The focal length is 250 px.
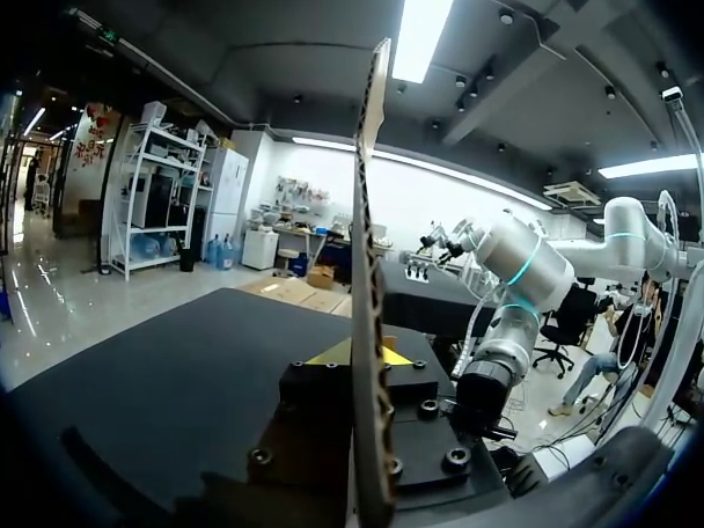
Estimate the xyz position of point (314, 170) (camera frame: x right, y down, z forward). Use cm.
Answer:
(-81.1, -197.7, 490.5)

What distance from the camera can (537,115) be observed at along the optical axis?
7.888ft

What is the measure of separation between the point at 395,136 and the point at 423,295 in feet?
13.184

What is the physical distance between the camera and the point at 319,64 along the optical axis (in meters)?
2.775

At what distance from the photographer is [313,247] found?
4574 mm

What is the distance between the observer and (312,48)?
7.724 ft

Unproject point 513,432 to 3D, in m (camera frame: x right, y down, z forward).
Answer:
(0.199, 0.216, 0.201)

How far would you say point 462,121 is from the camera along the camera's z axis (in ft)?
9.782

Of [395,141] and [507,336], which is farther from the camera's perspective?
[395,141]

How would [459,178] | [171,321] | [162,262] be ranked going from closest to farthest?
[171,321] < [162,262] < [459,178]

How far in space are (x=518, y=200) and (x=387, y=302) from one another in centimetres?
561.7

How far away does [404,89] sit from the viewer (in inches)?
113.77

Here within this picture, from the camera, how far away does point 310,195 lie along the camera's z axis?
4.943 meters

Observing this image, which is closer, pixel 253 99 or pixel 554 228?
pixel 253 99

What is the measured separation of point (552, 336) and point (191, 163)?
513.3cm

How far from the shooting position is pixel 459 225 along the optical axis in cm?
217.2

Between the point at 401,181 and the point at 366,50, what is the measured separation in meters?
2.933

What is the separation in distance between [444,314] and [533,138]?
4242 millimetres

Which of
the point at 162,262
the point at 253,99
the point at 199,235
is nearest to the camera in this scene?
the point at 162,262

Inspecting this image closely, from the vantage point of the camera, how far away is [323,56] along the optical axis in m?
2.542

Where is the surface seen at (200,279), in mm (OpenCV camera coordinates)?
(-1965, 225, 2750)

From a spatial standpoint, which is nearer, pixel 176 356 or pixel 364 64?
pixel 176 356

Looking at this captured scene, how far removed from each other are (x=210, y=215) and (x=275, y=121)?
2470 mm
